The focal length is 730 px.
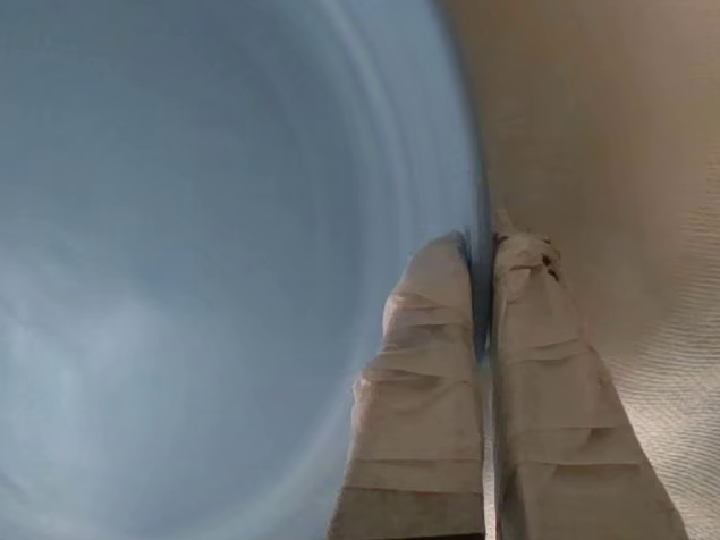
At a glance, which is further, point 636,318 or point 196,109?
point 196,109

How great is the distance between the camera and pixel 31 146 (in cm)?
18.6

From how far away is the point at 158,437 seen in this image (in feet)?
0.599

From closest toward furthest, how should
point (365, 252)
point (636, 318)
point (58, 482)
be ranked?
point (636, 318) → point (365, 252) → point (58, 482)

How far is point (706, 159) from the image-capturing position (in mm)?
108

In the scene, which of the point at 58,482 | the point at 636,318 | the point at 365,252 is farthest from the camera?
the point at 58,482

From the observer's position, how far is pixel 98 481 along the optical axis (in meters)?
0.190

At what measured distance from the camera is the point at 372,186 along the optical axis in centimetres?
15.2

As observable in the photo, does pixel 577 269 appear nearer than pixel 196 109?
Yes

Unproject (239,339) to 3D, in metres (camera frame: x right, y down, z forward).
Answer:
(-0.027, 0.016, 0.172)

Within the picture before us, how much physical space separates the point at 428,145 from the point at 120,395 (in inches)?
3.97

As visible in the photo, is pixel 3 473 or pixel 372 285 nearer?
pixel 372 285

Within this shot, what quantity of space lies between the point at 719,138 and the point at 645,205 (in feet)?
0.050

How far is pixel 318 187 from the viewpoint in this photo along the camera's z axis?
6.26 inches

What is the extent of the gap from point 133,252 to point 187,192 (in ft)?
0.069

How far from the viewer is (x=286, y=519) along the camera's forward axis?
0.171 meters

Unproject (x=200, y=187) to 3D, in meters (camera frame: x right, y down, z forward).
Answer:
(-0.036, -0.019, 0.171)

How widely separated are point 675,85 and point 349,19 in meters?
0.065

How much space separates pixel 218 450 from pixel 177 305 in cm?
3.6

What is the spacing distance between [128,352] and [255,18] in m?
0.084

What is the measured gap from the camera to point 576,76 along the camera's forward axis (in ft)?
0.406

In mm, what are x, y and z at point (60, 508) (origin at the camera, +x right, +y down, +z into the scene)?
(-77, 62, 194)

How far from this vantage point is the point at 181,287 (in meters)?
0.175
